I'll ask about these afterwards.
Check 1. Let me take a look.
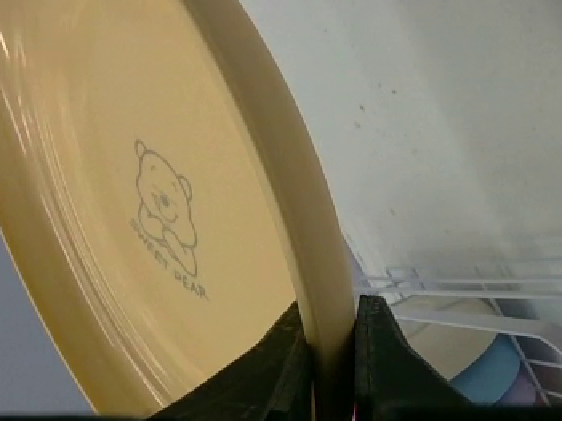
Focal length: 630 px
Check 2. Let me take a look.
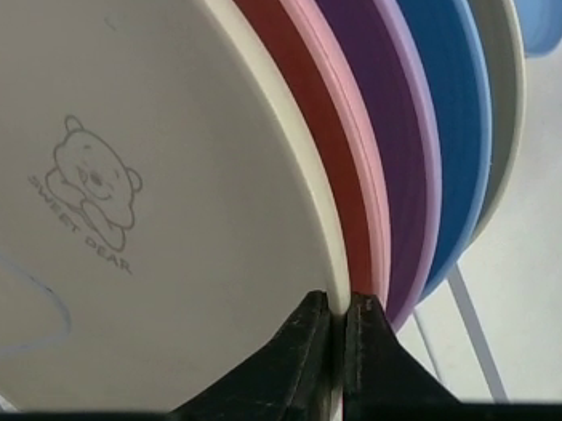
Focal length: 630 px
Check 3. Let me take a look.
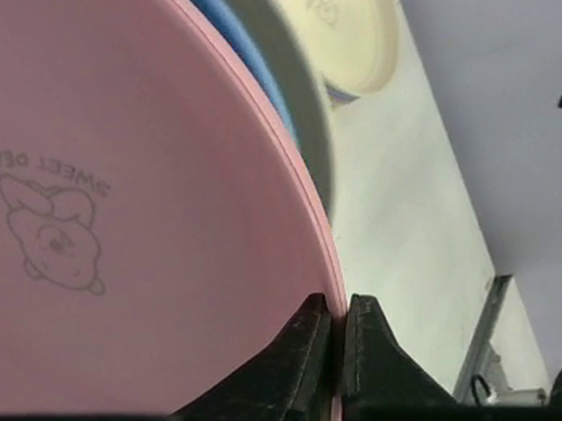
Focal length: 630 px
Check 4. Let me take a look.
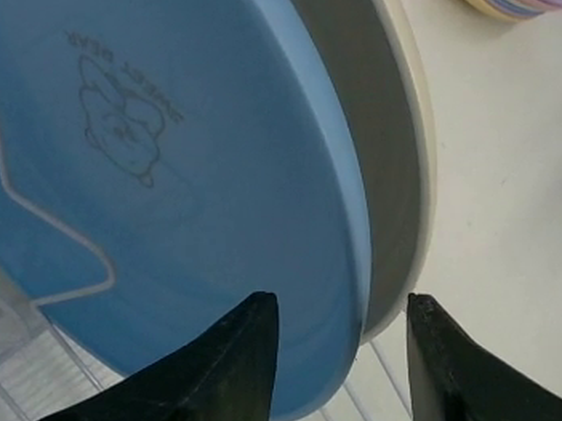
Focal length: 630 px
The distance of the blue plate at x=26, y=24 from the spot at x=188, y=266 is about 8 cm.
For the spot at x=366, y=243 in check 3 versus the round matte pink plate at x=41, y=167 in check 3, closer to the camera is the round matte pink plate at x=41, y=167 in check 3.
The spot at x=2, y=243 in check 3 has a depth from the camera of 21 cm.
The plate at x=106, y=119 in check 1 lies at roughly 20 cm from the camera.
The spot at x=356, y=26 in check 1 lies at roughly 47 cm from the camera.
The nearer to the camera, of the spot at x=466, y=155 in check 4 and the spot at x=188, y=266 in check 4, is the spot at x=188, y=266 in check 4.
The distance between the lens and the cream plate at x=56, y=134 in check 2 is 18 cm.
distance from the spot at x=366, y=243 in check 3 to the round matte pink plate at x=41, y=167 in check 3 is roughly 48 cm
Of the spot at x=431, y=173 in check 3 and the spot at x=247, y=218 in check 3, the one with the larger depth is the spot at x=431, y=173 in check 3.
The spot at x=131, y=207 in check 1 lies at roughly 21 cm from the camera.
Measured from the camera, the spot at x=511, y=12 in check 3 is 85 cm away.
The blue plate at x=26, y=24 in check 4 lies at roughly 18 cm from the camera.
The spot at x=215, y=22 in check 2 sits 12 cm from the camera.
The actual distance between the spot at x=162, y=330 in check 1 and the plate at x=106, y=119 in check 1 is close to 7 cm.
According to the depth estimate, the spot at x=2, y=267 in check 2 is 21 cm from the camera.
